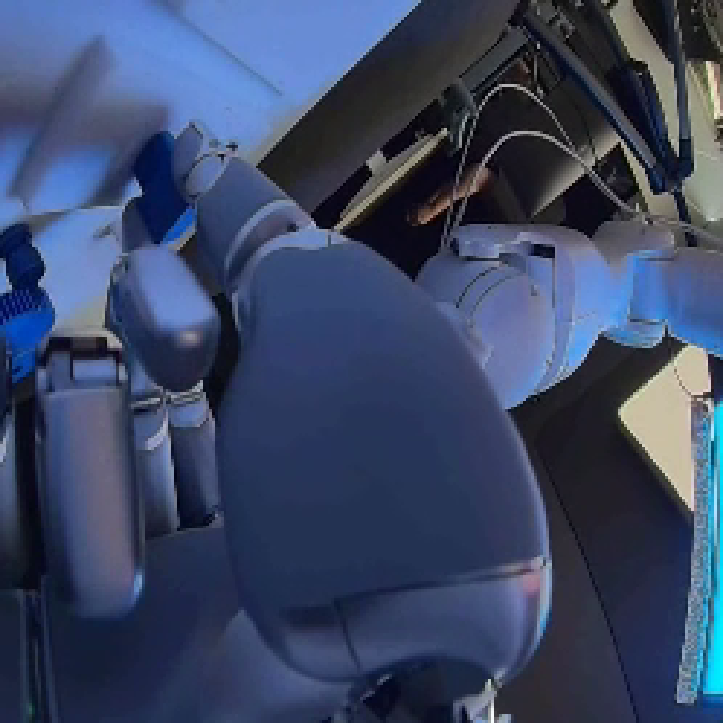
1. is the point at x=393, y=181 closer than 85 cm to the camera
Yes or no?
No.
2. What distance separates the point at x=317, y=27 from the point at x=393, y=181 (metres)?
1.518 m.
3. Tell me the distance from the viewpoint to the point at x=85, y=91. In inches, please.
2.7 in.
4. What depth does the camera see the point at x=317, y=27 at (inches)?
5.1 in.
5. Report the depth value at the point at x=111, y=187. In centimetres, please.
10.9 cm.
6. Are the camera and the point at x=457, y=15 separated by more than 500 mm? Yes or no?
No.
